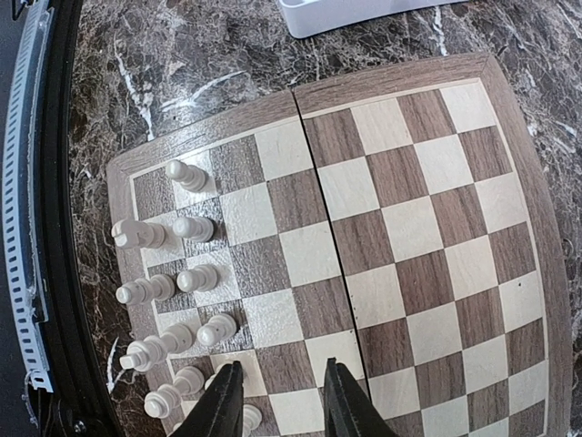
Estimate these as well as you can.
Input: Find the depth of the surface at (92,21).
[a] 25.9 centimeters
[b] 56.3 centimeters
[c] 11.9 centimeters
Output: a
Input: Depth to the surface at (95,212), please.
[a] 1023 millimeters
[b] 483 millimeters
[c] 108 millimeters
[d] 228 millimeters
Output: d
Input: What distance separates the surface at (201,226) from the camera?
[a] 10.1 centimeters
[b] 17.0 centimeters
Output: b
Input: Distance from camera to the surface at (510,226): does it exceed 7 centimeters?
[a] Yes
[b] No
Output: a
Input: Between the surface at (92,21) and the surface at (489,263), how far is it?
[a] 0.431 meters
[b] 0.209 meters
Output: a
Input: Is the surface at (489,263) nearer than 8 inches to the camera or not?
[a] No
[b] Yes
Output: b
